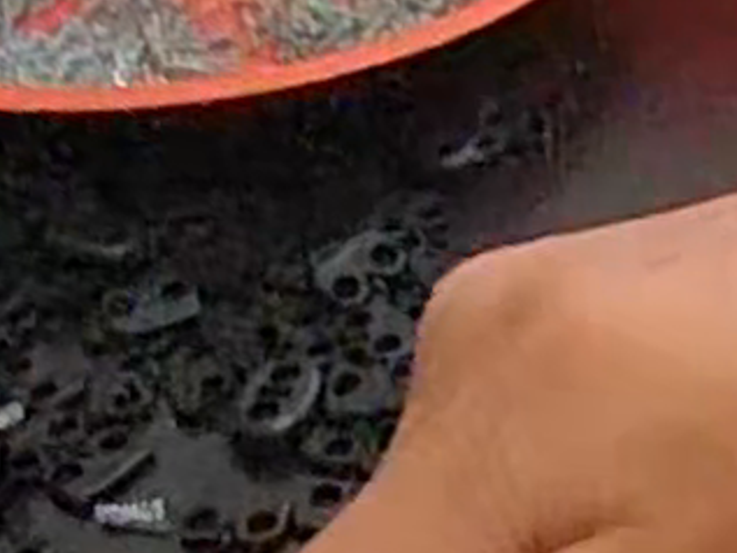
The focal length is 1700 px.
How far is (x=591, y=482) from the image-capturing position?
0.14 metres

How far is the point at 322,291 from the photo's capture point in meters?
0.33

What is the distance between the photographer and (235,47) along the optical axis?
412 millimetres

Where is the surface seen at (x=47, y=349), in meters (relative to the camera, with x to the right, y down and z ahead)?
(-0.060, 0.014, 0.329)

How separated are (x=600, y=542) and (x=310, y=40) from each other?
0.906ft

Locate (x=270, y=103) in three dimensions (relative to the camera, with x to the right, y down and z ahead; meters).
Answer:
(-0.019, -0.035, 0.348)

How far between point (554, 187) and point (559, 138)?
0.034ft

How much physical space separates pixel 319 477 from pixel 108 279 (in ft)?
0.24

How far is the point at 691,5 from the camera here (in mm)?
391

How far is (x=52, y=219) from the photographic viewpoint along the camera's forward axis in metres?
0.34

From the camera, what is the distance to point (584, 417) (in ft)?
0.47

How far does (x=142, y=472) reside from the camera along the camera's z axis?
0.30 meters

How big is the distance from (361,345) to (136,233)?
56mm

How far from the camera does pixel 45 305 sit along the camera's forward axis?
1.102 ft

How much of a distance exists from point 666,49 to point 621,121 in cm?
2.4

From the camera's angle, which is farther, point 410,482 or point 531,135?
point 531,135

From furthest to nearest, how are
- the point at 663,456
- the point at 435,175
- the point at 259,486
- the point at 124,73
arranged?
the point at 124,73 → the point at 435,175 → the point at 259,486 → the point at 663,456

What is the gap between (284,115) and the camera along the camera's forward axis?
1.144 ft

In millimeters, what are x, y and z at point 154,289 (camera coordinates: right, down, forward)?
(-41, 3, 334)

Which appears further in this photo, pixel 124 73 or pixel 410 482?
pixel 124 73

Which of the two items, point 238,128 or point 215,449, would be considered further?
point 238,128

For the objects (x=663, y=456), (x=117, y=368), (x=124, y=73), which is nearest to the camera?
(x=663, y=456)
